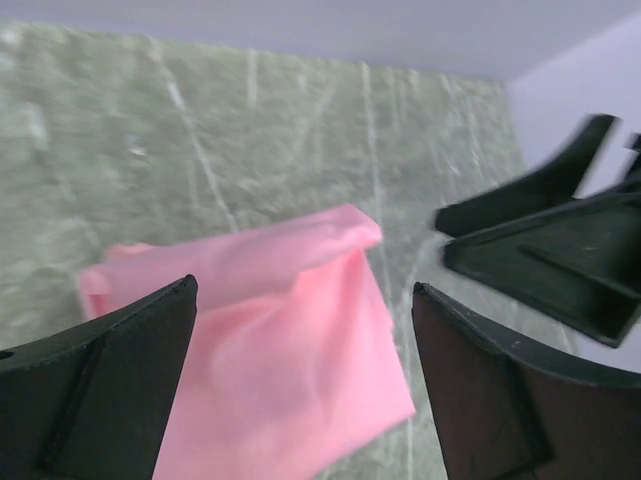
Q1. please estimate depth for the spot at pixel (486, 149)
Options: 58.4 cm | 38.4 cm
A1. 58.4 cm

Q2. Estimate the camera's range to the spot at pixel (382, 453).
Options: 17.9 cm | 8.8 cm | 36.2 cm | 73.1 cm
A2. 36.2 cm

Q3. Could you estimate how far the spot at pixel (288, 451) is from the camera?
Options: 26.7 cm | 12.9 cm | 55.3 cm | 114.5 cm
A3. 26.7 cm

Q4. How far is the spot at pixel (118, 213) from where the picture was taken?
Options: 46.1 cm | 15.7 cm | 9.1 cm | 26.9 cm
A4. 26.9 cm

